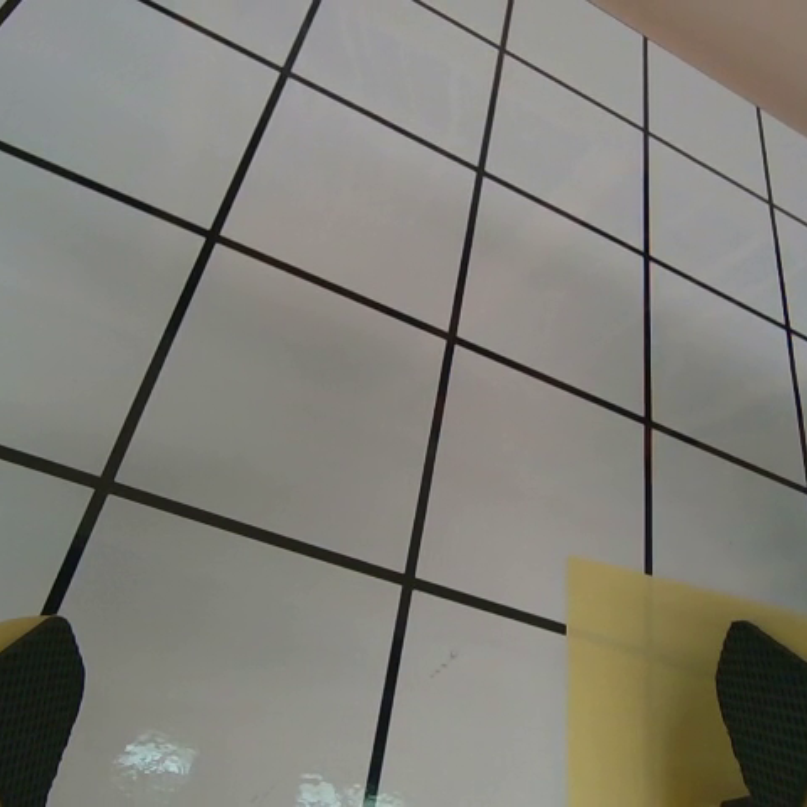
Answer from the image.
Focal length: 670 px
<question>Identify whether the sheet at (638, 673) is left or right of the gripper in the image.</question>
<answer>Right</answer>
<question>How far up or down in the gripper frame must the TCP shift to be aligned with the sheet at (638, 673)?</question>
<answer>Down: 0.120 m</answer>
<question>tcp to the sheet at (638, 673) along the approach axis, how far</question>
<answer>Roughly 0.103 m</answer>
